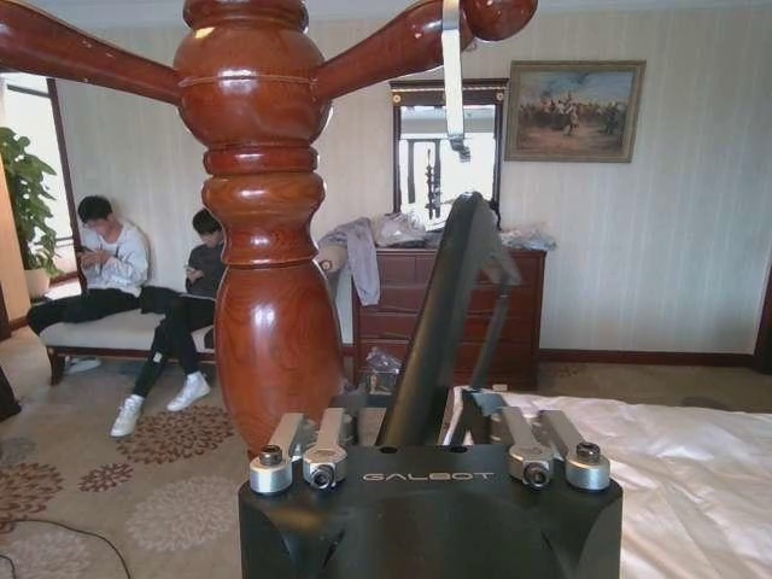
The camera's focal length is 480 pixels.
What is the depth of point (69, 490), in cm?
201.4
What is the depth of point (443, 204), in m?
3.20
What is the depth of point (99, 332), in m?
2.90
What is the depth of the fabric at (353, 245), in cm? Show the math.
Actual span ≈ 42.7 cm
Edges: (339, 226), (379, 281)
Span in the image = √((379 − 339)² + (281 − 226)²) = 68 px
Distance from the camera = focal length × actual span / span in the image = 480 × 42.7 / 68 = 301.4 cm
